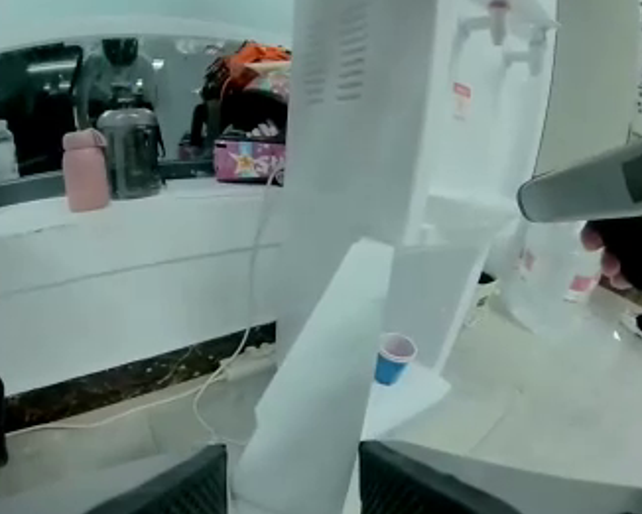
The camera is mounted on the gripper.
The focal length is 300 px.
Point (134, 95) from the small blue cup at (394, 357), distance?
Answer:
0.692 m
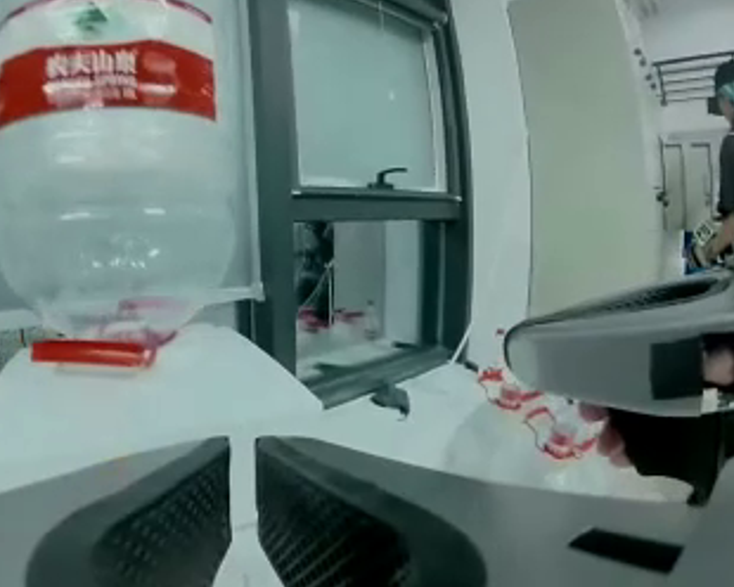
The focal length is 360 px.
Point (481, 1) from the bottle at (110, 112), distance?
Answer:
1.664 m
